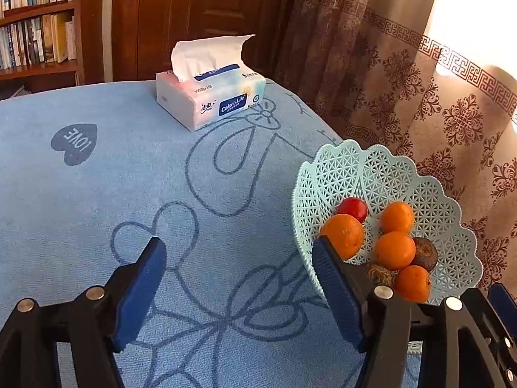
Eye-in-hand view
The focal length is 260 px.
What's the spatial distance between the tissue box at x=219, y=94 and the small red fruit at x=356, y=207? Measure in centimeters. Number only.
19.9
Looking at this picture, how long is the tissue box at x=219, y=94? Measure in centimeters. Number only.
14.6
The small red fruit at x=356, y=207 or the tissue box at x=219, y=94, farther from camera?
tissue box
